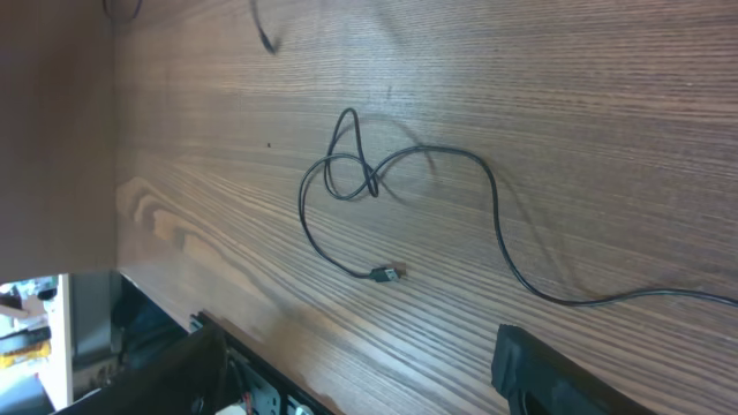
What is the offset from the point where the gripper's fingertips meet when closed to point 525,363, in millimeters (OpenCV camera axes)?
(35, -1, -15)

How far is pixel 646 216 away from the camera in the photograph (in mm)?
231

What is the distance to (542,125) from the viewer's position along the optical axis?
0.27 metres

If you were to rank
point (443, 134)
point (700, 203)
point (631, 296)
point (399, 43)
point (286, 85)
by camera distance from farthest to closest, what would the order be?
1. point (286, 85)
2. point (399, 43)
3. point (443, 134)
4. point (631, 296)
5. point (700, 203)

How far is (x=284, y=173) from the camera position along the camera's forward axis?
45.0 cm

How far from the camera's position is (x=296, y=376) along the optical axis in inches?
18.46

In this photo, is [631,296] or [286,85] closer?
[631,296]

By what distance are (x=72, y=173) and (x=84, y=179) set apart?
2.5cm

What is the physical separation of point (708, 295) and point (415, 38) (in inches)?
10.81

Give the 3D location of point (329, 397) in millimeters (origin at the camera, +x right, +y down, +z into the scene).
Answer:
(-42, 221, 432)

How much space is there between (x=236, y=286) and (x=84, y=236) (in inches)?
19.78

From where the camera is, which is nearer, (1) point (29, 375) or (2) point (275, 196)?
(2) point (275, 196)

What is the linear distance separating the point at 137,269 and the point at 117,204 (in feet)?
0.54

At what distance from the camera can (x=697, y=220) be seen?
217 mm

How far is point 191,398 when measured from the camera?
7.8cm

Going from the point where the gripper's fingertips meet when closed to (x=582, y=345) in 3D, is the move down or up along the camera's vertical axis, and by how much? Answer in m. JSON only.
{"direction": "down", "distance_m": 0.062}

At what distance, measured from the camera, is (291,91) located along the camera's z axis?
1.414 feet

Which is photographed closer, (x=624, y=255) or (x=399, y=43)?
(x=624, y=255)

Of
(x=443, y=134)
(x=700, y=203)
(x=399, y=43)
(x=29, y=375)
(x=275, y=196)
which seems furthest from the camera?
(x=29, y=375)

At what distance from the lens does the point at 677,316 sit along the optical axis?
0.740ft

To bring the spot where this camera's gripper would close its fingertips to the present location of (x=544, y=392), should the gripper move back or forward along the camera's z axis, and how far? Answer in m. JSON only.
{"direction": "back", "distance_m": 0.022}

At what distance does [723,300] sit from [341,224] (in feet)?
0.97

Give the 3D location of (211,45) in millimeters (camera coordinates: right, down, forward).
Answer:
(-219, -231, 530)

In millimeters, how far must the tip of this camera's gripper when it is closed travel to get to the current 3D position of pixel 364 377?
334

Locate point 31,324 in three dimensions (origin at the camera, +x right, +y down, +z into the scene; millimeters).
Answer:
(-1546, 546, 1716)

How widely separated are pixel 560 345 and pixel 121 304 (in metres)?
2.34

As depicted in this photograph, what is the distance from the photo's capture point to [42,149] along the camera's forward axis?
717 mm
